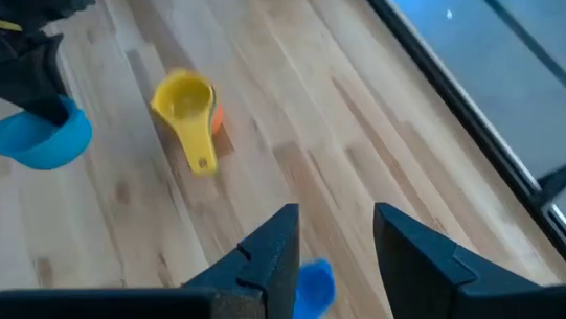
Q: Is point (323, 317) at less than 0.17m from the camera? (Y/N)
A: N
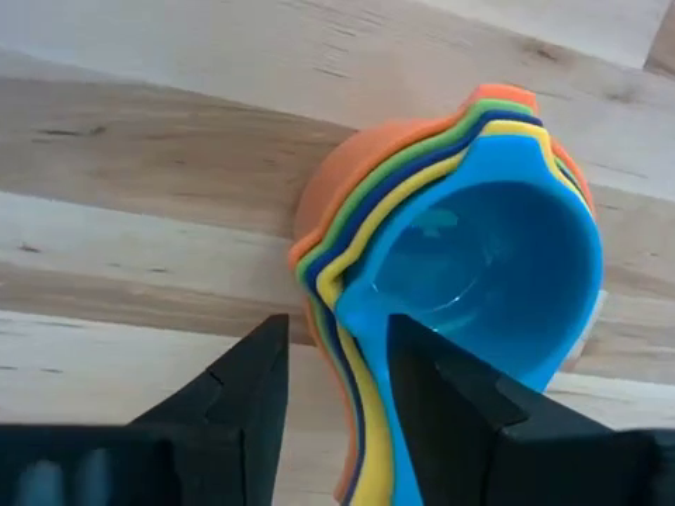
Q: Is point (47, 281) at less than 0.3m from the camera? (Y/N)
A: Y
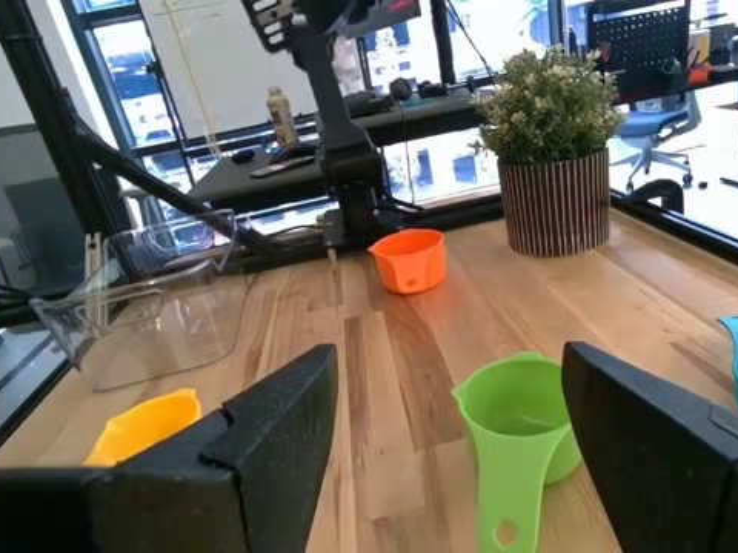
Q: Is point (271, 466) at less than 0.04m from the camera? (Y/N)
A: N
